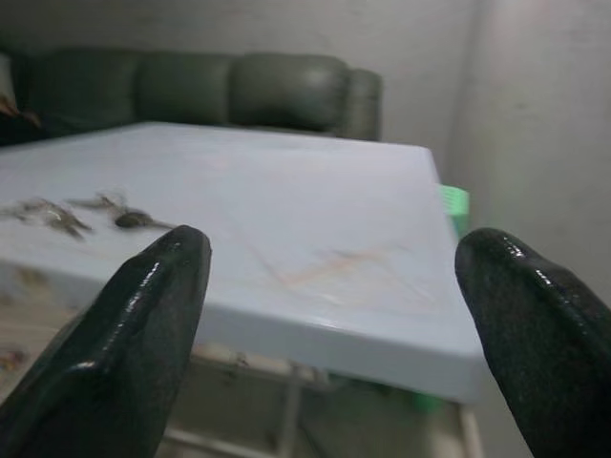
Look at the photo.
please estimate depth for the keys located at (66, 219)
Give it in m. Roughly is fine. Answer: 0.41
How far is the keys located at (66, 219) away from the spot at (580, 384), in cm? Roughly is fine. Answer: 45
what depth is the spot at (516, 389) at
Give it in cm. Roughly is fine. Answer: 8
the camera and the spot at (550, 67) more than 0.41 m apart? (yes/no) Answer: yes
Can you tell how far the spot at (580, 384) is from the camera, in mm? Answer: 61
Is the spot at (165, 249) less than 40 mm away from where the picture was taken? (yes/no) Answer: no
